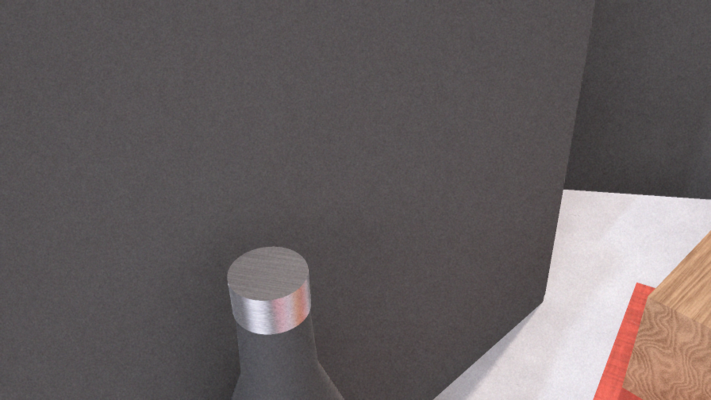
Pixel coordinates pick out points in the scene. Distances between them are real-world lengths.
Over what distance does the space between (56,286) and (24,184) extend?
1.62 inches

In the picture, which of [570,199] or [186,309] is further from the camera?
[570,199]

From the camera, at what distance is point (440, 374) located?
504 mm

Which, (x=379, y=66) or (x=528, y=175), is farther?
(x=528, y=175)

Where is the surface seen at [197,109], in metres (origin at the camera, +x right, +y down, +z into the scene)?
(-0.056, -0.032, 0.262)

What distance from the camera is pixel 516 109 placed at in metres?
0.428

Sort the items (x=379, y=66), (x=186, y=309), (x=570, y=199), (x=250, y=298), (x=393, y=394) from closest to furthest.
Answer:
(x=250, y=298) → (x=186, y=309) → (x=379, y=66) → (x=393, y=394) → (x=570, y=199)

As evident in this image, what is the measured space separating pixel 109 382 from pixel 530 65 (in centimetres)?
27.6

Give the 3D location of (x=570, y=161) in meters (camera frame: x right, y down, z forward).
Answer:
(0.250, -0.045, 0.862)

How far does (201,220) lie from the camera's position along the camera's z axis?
0.938 ft

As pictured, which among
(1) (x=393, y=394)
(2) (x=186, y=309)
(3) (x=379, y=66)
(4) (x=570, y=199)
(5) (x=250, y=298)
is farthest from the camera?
(4) (x=570, y=199)

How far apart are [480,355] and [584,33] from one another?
23.6cm

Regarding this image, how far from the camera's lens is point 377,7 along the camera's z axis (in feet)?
1.009

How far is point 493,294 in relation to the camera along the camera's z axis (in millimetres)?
512

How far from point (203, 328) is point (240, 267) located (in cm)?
4.9

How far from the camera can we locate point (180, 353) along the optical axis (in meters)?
0.308

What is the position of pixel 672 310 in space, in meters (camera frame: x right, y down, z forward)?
(0.194, 0.068, 0.455)

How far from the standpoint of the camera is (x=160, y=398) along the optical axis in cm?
31.1

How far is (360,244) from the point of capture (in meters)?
0.371

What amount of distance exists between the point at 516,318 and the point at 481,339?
0.046m

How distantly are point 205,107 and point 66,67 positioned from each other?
0.055 meters

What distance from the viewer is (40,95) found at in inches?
8.60

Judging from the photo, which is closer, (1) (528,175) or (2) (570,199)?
(1) (528,175)
